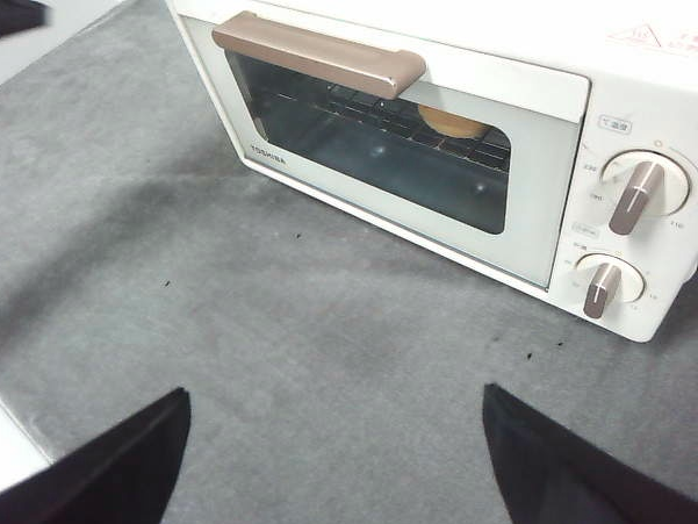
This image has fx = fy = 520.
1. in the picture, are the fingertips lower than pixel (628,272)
Yes.
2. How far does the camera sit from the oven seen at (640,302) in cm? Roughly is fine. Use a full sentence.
The distance between the lens and the oven seen at (640,302) is 29 cm.
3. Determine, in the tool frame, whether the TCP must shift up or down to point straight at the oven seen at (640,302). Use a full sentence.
For pointing at the oven seen at (640,302), the required vertical shift in the gripper frame is down.
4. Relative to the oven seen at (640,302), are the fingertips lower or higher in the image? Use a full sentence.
In the image, the fingertips appear lower than the oven seen at (640,302).
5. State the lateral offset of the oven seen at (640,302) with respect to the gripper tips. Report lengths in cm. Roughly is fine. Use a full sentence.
The left/right displacement of the oven seen at (640,302) relative to the tool tip is 17 cm to the right.
